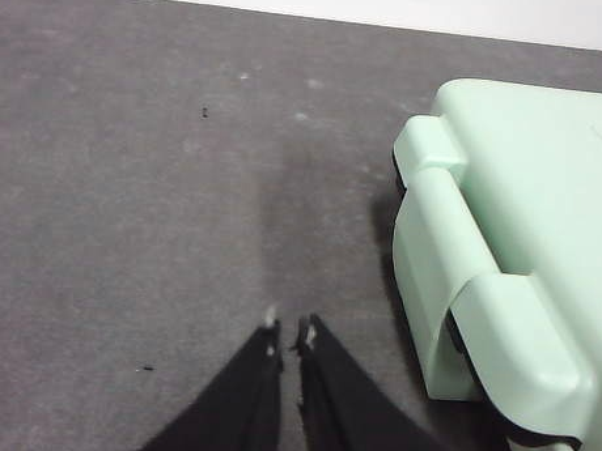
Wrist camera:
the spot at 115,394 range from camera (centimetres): 24.4
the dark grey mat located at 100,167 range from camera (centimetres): 37.3
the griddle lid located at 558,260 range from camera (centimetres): 21.2
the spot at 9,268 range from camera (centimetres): 29.2
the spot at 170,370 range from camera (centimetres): 25.7
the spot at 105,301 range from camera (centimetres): 28.3
